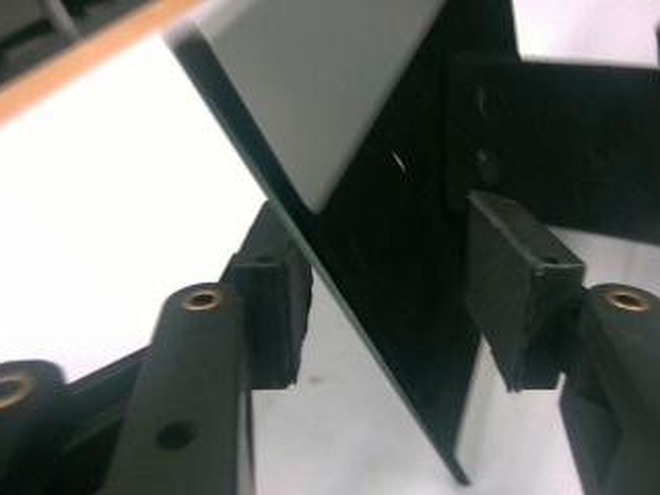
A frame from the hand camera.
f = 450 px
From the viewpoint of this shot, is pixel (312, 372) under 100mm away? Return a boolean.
false
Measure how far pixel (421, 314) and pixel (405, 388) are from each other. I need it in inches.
I'd say 0.8in.
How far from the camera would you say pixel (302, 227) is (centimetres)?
Roughly 7.7cm.
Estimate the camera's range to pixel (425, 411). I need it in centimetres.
Its depth is about 13.2cm.
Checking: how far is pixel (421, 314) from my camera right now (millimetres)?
Approximately 124mm.
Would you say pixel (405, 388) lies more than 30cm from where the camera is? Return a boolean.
false
